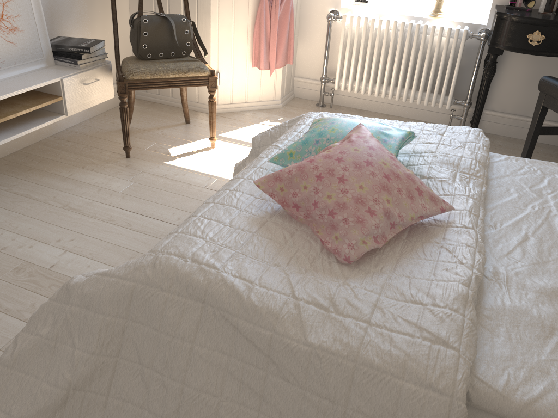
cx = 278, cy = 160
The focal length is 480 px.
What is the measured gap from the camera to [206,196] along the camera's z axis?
227 centimetres

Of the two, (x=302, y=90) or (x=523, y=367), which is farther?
(x=302, y=90)

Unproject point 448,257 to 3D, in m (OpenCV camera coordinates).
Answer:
(0.37, 0.21, 1.06)

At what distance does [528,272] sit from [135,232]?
1453 mm

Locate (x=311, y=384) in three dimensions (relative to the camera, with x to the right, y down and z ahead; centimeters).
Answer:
(6, 40, 86)

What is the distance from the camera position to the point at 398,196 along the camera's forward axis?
3.73 ft

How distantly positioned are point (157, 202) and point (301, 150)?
3.36 feet

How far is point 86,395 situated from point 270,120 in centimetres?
237

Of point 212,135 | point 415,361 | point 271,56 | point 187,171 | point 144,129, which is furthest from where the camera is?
point 271,56

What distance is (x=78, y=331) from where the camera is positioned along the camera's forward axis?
104cm

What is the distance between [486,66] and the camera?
2.83 m

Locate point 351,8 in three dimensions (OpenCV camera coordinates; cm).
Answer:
(50, -105, 330)

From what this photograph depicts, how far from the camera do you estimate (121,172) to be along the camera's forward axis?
7.95ft

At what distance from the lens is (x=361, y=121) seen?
150 cm

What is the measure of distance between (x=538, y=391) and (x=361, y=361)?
0.31 metres

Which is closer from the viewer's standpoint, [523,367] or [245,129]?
[523,367]

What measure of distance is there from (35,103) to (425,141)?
5.77 ft

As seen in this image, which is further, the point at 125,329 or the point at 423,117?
the point at 423,117

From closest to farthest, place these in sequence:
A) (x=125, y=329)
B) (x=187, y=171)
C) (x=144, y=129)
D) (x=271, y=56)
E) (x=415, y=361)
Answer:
1. (x=415, y=361)
2. (x=125, y=329)
3. (x=187, y=171)
4. (x=144, y=129)
5. (x=271, y=56)

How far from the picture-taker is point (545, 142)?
3151mm

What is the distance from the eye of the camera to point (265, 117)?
3.26 meters

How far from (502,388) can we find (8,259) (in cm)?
167

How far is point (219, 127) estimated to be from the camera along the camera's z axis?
3.05 m
